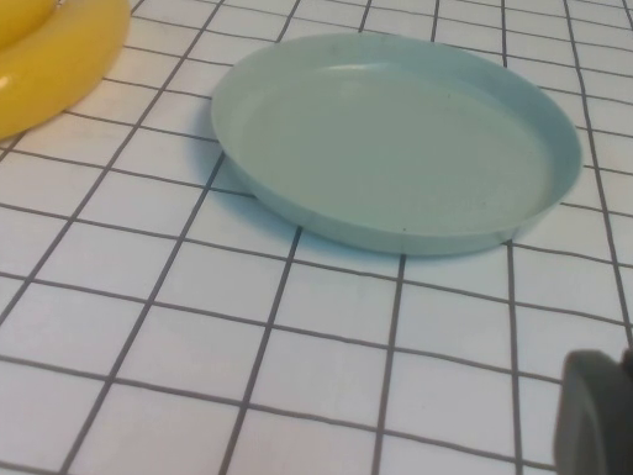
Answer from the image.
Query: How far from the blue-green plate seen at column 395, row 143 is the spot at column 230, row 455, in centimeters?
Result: roughly 21.2 cm
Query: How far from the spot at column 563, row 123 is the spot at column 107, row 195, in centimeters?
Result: roughly 24.1 cm
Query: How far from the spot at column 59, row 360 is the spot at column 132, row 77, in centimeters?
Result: roughly 21.5 cm
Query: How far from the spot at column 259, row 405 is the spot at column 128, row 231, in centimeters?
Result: roughly 11.5 cm
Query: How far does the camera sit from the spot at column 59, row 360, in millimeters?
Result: roughly 284 mm
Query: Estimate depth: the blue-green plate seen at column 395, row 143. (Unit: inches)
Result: roughly 16.1 in
